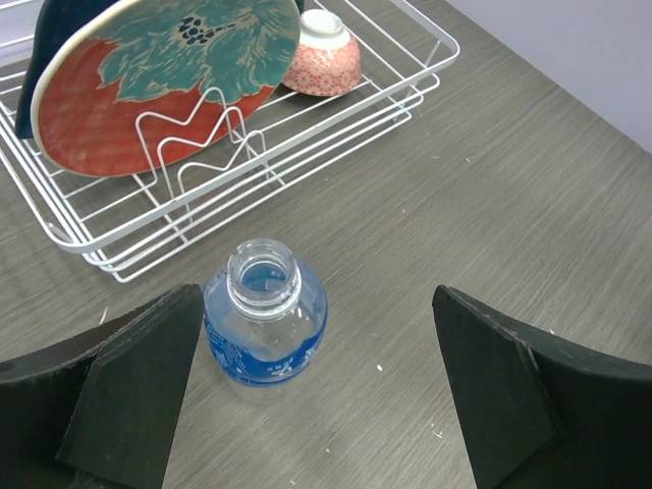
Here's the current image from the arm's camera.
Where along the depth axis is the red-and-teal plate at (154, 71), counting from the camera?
Approximately 0.291 meters
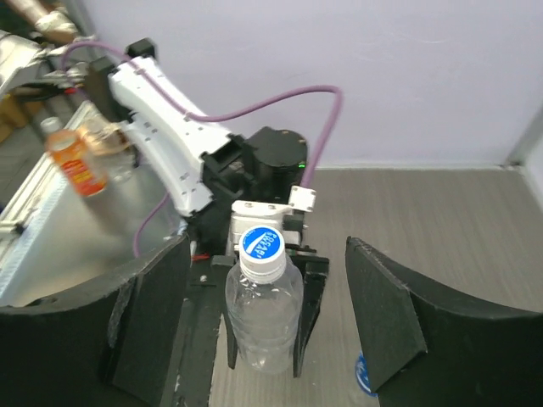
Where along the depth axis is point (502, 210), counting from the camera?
Approximately 0.756 meters
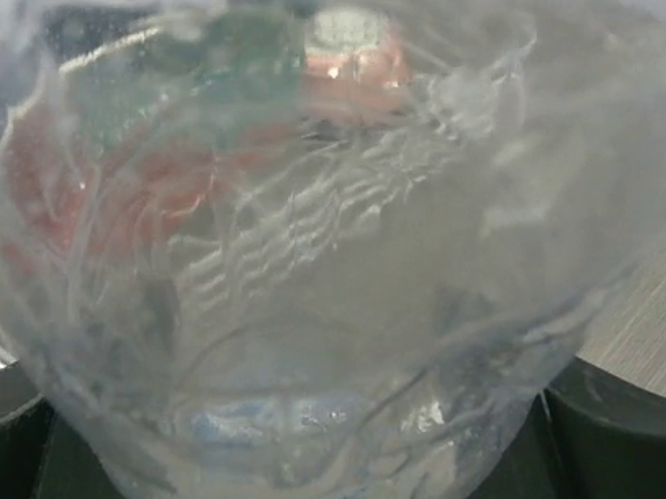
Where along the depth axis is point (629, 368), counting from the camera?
Approximately 0.419 meters
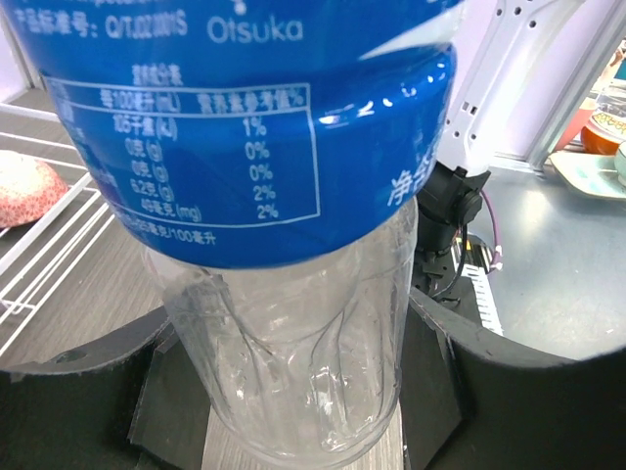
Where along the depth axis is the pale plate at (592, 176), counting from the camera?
Approximately 0.693 meters
